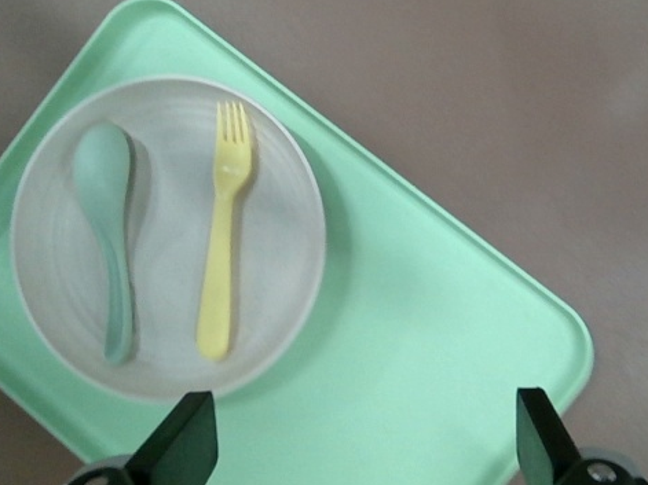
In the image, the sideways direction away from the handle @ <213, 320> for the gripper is right.
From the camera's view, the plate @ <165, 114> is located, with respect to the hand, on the left.
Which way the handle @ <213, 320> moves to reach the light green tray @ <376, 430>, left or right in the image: right.
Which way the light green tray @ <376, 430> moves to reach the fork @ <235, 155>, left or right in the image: left.
